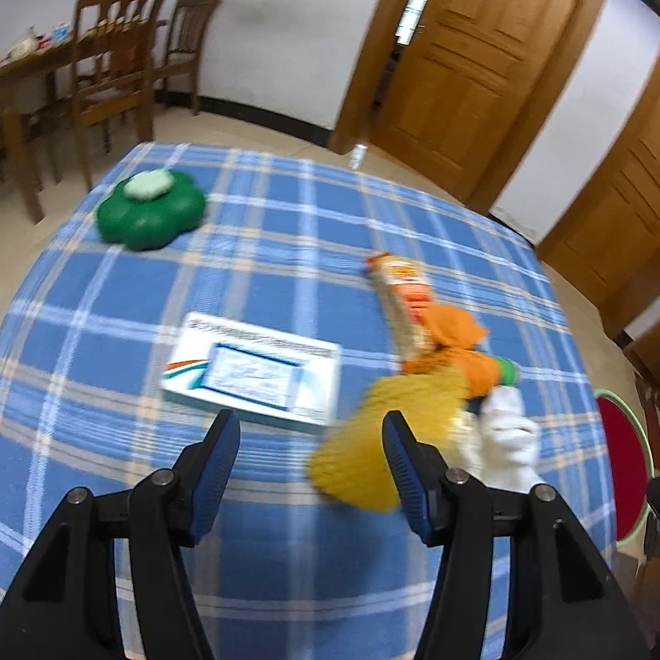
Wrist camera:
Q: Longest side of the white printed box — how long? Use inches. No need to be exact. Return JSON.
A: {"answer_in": 4}
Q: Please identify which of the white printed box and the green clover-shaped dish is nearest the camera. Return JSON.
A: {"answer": "white printed box"}
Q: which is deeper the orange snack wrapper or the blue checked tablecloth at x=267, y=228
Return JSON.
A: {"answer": "blue checked tablecloth"}
